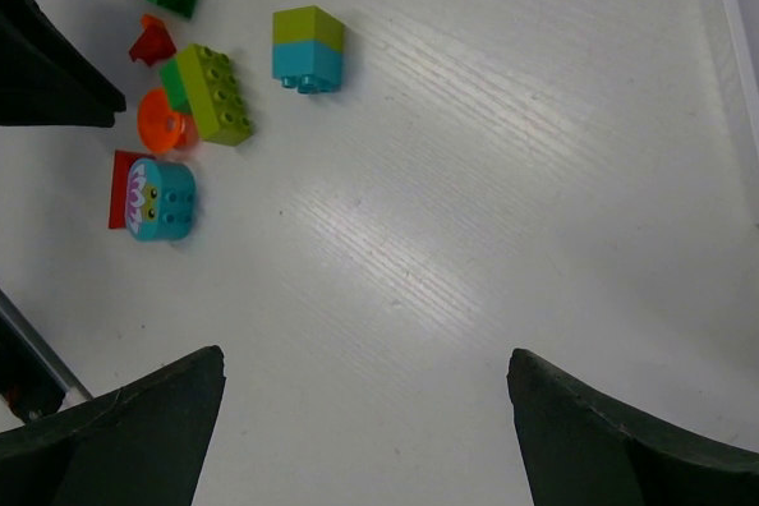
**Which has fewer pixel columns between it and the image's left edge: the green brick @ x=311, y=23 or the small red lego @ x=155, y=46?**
the small red lego

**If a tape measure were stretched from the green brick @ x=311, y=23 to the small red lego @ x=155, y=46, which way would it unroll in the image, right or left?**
left

